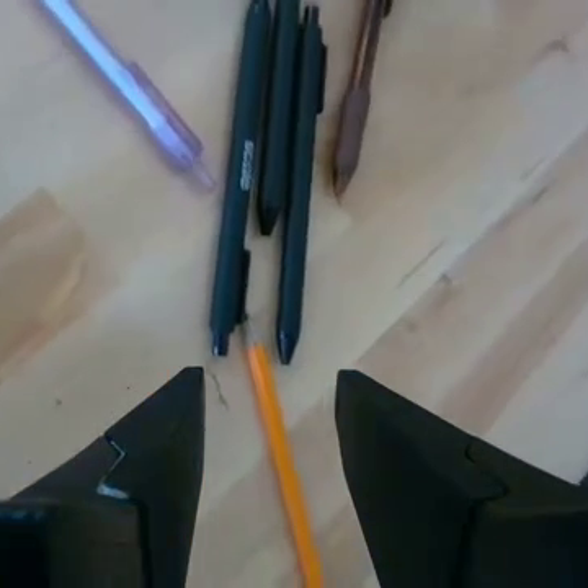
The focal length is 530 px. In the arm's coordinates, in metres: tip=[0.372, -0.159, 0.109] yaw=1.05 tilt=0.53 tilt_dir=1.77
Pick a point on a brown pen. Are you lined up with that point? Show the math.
Brown pen: at (353, 98)
Spot straight below the gripper: (145, 348)
Error right in the picture ≈ 0.087 m
Error up in the picture ≈ 0.103 m
Picture right, in the arm's axes = (cos(yaw), sin(yaw)) = (cos(1.05), sin(1.05)) = (0.498, 0.867)
Picture up, in the arm's axes = (-sin(yaw), cos(yaw)) = (-0.867, 0.498)
Move = error right * picture right + error up * picture up = 0.087 * (0.498, 0.867) + 0.103 * (-0.867, 0.498) = (-0.046, 0.127) m
New position = tip + move = (0.372, -0.159) + (-0.046, 0.127) = (0.326, -0.032) m
Distance to move = sqrt((-0.046)^2 + 0.127^2) = 0.135 m
Lined up (within 0.02 m)? 0.135 >= 0.02, so no
